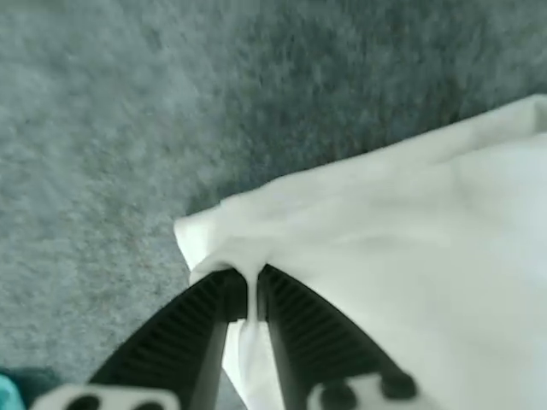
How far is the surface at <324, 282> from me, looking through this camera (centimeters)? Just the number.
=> 14.3
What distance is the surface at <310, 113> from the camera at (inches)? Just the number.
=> 5.5
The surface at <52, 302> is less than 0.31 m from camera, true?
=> yes
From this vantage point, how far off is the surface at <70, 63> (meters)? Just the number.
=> 0.134
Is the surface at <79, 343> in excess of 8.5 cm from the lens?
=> yes
